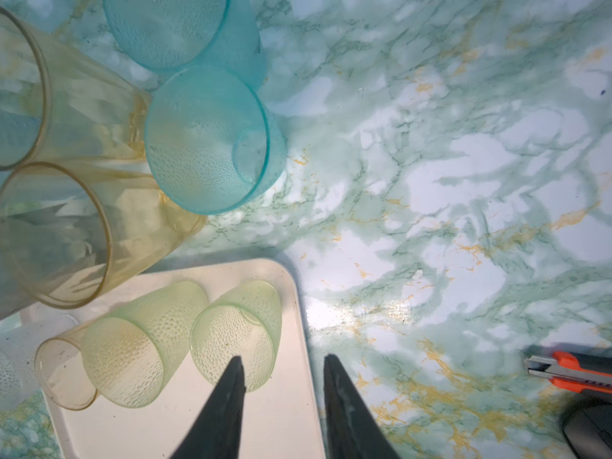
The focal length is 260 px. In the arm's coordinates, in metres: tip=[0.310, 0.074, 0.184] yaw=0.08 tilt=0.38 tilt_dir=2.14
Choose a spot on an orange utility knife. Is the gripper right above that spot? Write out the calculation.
Orange utility knife: at (561, 370)
Spot straight below the gripper: (310, 251)
Error right in the picture: about 0.224 m
Error up in the picture: about -0.092 m
Picture right, in the arm's axes = (cos(yaw), sin(yaw)) = (cos(0.08), sin(0.08)) = (0.997, 0.080)
Picture up, in the arm's axes = (-sin(yaw), cos(yaw)) = (-0.080, 0.997)
Move = error right * picture right + error up * picture up = 0.224 * (0.997, 0.080) + (-0.092) * (-0.080, 0.997) = (0.231, -0.074) m
New position = tip + move = (0.310, 0.074) + (0.231, -0.074) = (0.541, 0.000) m
Length of the move = sqrt(0.231^2 + (-0.074)^2) = 0.243 m
Lined up (within 0.02 m)? 0.243 >= 0.02, so no
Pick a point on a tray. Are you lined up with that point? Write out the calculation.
Tray: at (107, 431)
Spot straight below the gripper: (310, 251)
Error right in the picture: about -0.281 m
Error up in the picture: about -0.255 m
Picture right, in the arm's axes = (cos(yaw), sin(yaw)) = (cos(0.08), sin(0.08)) = (0.997, 0.080)
Picture up, in the arm's axes = (-sin(yaw), cos(yaw)) = (-0.080, 0.997)
Move = error right * picture right + error up * picture up = -0.281 * (0.997, 0.080) + (-0.255) * (-0.080, 0.997) = (-0.260, -0.277) m
New position = tip + move = (0.310, 0.074) + (-0.260, -0.277) = (0.050, -0.203) m
Length of the move = sqrt((-0.260)^2 + (-0.277)^2) = 0.380 m
Lined up (within 0.02 m)? 0.380 >= 0.02, so no
